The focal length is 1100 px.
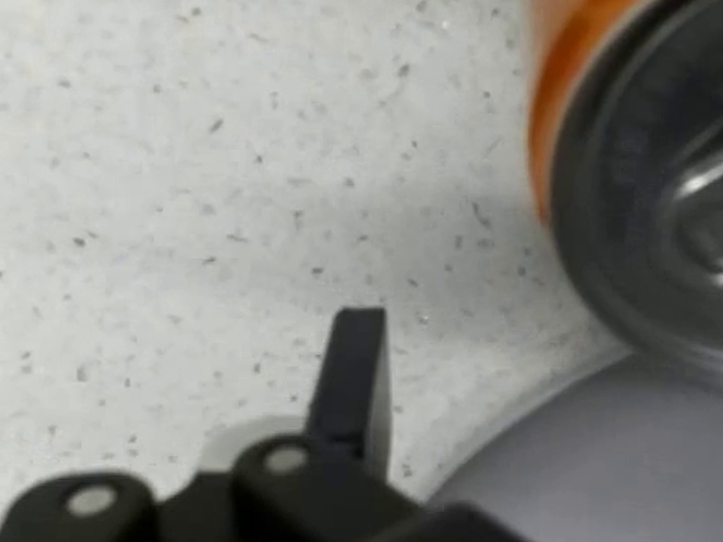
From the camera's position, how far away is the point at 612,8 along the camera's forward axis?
99mm

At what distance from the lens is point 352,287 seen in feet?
0.804

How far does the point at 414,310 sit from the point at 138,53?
0.080 metres

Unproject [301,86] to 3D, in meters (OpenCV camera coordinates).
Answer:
(-0.012, -0.037, 0.219)

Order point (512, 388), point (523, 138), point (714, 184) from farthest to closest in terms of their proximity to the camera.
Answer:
point (512, 388) > point (523, 138) > point (714, 184)

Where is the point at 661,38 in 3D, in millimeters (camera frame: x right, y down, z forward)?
(28, -21, 98)

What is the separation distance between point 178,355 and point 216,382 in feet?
0.036

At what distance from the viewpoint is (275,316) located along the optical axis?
251 millimetres

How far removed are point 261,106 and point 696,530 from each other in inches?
5.94

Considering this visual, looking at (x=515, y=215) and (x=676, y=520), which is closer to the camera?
(x=515, y=215)

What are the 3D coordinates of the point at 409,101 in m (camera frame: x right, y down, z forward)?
(0.010, -0.034, 0.218)

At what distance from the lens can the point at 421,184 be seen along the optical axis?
228 mm

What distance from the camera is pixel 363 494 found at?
0.108 metres

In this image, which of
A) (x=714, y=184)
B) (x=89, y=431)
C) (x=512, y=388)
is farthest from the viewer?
(x=89, y=431)

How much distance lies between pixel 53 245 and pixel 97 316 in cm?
2.0

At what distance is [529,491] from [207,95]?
0.124 meters

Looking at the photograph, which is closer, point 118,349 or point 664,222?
point 664,222

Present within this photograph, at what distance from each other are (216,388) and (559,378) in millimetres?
82

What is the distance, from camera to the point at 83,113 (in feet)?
0.746

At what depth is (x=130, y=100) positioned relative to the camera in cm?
22.5

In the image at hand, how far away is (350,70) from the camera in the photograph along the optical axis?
0.215m

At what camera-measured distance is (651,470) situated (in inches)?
10.34
